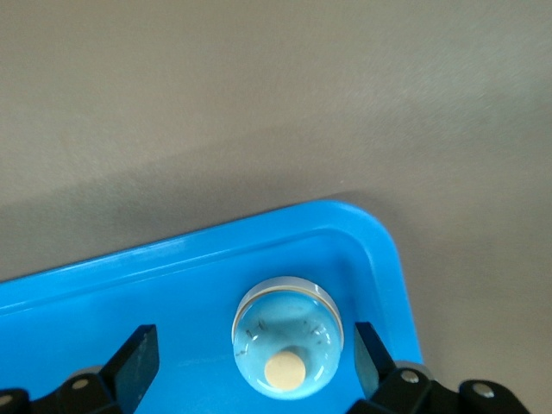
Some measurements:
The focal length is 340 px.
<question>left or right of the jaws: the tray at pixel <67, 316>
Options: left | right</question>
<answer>left</answer>
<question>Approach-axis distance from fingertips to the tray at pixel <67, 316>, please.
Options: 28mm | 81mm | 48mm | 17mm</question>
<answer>48mm</answer>
